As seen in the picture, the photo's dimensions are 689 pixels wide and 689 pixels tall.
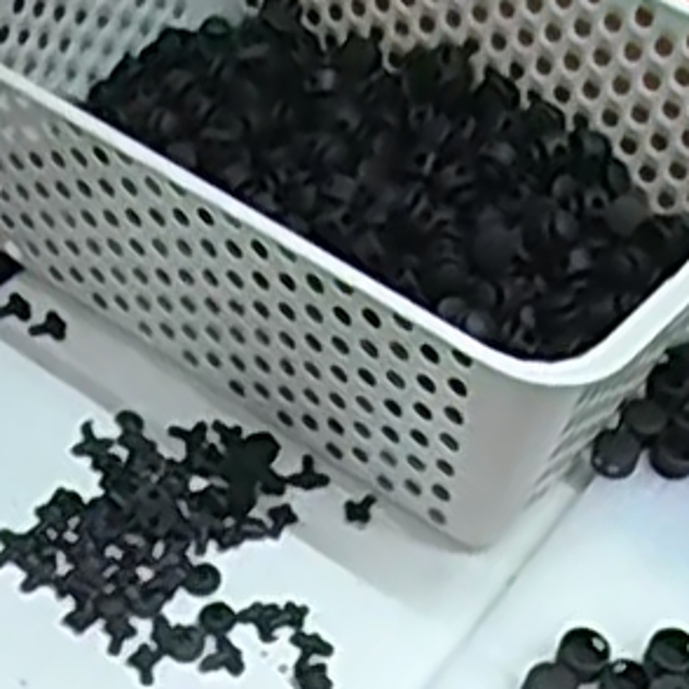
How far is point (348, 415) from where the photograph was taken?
51.0 cm

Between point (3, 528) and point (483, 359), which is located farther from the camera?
point (3, 528)

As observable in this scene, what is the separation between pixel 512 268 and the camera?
55.9 centimetres

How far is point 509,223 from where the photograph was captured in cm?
57.5

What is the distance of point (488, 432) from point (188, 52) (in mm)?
270

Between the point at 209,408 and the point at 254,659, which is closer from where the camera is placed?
the point at 254,659

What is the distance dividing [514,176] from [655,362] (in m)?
0.092

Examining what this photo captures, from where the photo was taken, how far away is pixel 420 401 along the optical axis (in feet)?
1.556

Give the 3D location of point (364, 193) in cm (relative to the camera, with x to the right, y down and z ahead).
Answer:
(0.8, -5.8, 57.7)

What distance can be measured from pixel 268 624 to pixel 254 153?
0.684 ft

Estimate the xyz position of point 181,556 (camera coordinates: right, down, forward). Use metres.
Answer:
(-0.057, 0.074, 0.508)

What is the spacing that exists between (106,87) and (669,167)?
0.245m

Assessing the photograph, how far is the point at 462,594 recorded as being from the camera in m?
0.506

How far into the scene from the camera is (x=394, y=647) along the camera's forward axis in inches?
19.23

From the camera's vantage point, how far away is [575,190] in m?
0.592

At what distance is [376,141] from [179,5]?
14.6cm

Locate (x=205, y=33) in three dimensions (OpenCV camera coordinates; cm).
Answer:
(-6.3, -13.9, 68.2)

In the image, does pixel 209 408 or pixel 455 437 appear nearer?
pixel 455 437

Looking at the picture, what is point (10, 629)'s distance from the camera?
48.4cm

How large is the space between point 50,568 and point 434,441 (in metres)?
0.139

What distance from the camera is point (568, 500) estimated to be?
1.754ft
